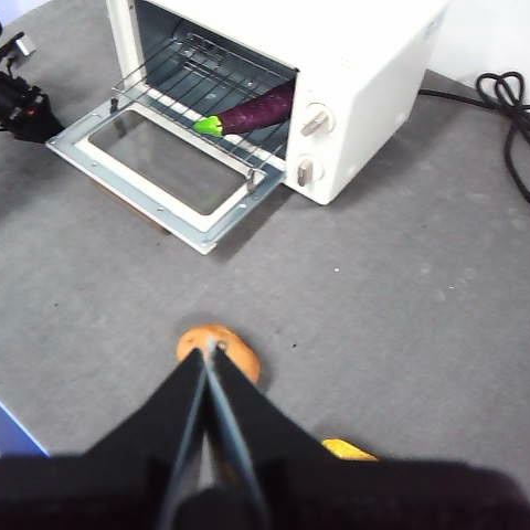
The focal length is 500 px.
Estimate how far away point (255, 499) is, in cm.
7.3
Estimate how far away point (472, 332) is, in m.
0.560
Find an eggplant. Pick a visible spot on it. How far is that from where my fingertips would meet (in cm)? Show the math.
Where the fingertips would meet: at (208, 359), depth ≈ 13.4 cm
Eggplant: at (256, 112), depth ≈ 59.9 cm
Forward = object depth − fingertip depth = 59.9 − 13.4 = 46.5 cm
Right of the fingertips ≈ 5.8 cm
Down from the fingertips ≈ -20.8 cm
Distance = √(forward² + right² + down²) = √(46.5² + 5.8² + (-20.8)²) = 51.3 cm
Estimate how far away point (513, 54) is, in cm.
69.7
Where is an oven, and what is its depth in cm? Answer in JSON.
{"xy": [375, 55], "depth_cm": 50.1}
